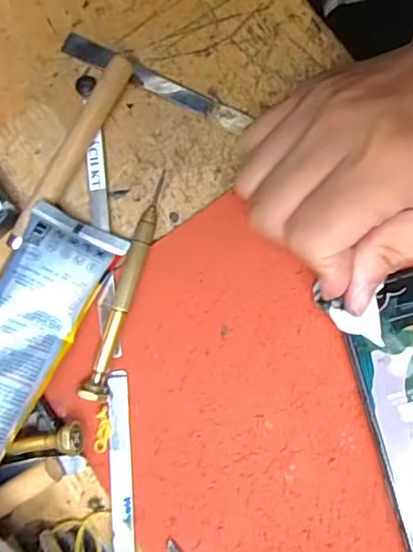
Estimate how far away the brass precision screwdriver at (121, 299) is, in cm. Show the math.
Edges: (164, 177), (87, 401)
Actual size across the view ≈ 11.1 cm
Size in the image = √((164 − 87)² + (401 − 177)²) = 237 px
Focal length ≈ 530 px
Depth = focal length × actual size ÷ size in the image = 530 × 11.1 ÷ 237 = 24.8 cm
